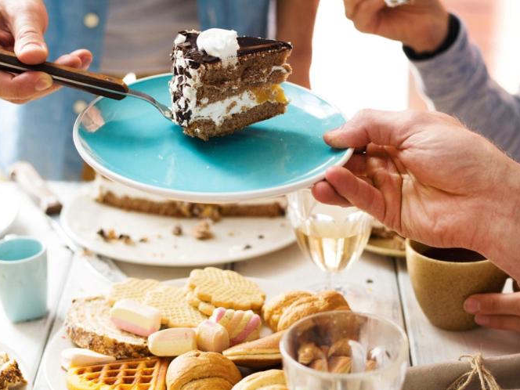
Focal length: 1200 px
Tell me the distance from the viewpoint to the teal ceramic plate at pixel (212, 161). 0.964 m
